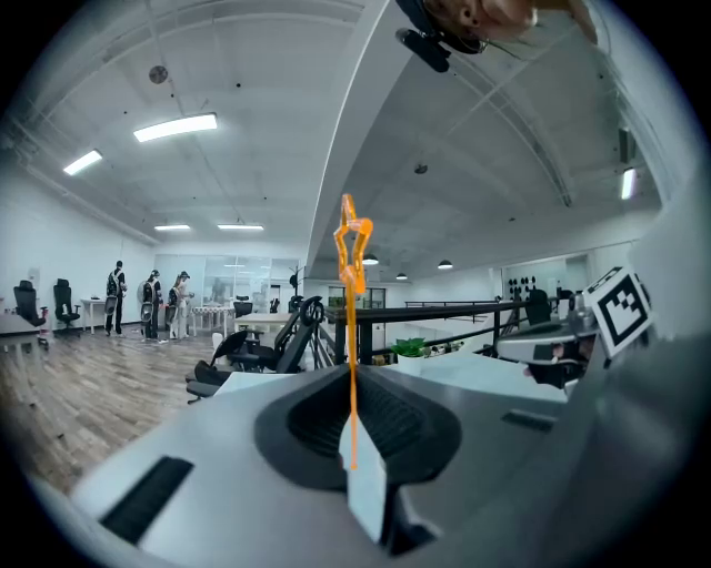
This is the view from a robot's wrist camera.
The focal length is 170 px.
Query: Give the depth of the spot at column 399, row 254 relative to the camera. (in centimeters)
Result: Somewhere near 622.6 centimeters.
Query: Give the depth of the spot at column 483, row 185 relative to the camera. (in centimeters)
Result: Somewhere near 276.1 centimeters.
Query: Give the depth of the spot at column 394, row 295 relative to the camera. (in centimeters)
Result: Somewhere near 649.5 centimeters.
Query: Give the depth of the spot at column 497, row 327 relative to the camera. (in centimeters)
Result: Somewhere near 124.6 centimeters.
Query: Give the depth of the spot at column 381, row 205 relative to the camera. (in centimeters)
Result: Somewhere near 397.1 centimeters.
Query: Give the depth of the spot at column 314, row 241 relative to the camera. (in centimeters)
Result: Somewhere near 295.7 centimeters.
